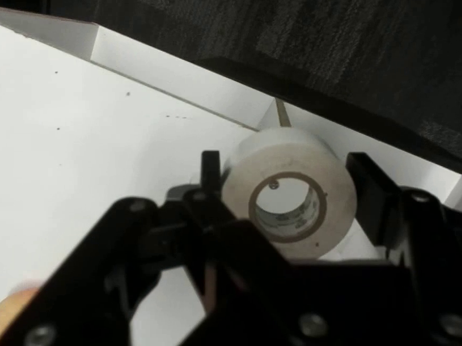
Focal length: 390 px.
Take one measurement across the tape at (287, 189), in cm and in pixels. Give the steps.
True span ≈ 5.5 cm
Opposite edges: (238, 145), (345, 234)
Apparent span = √((345 − 238)² + (234 − 145)²) = 139 px
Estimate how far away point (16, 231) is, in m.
0.350
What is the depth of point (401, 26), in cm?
99.0
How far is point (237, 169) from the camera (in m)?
0.149
